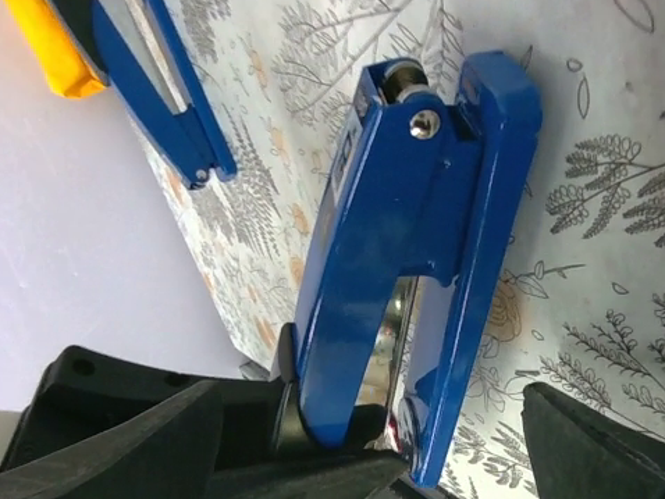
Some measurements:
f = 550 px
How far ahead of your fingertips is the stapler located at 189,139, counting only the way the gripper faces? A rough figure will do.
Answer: Along where the gripper points, the separation between its tips and the stapler located at 189,139 is 0.24 m.
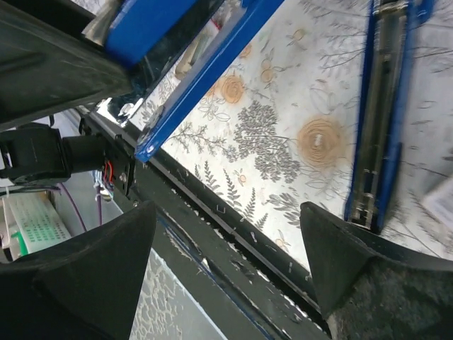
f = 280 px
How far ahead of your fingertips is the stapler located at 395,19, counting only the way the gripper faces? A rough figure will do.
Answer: Along where the gripper points, the separation between its tips and the stapler located at 395,19 is 0.08 m.
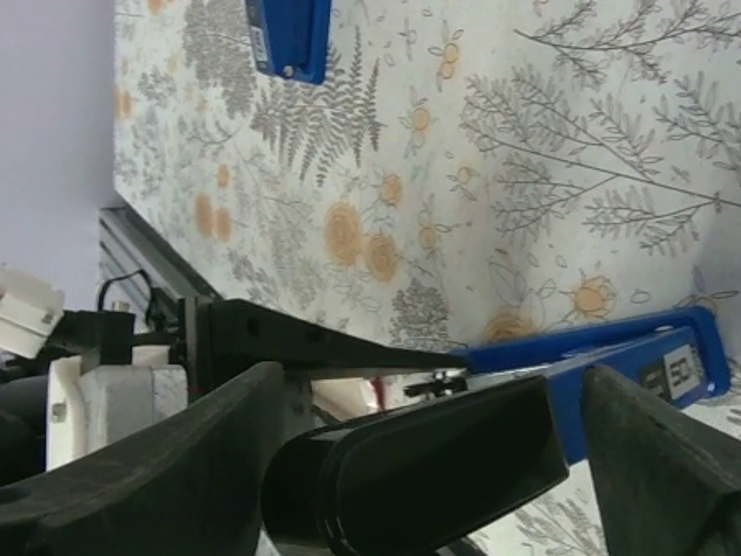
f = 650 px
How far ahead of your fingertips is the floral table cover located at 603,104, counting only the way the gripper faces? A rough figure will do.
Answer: Along where the gripper points, the separation between its tips and the floral table cover located at 603,104 is 0.14 m.
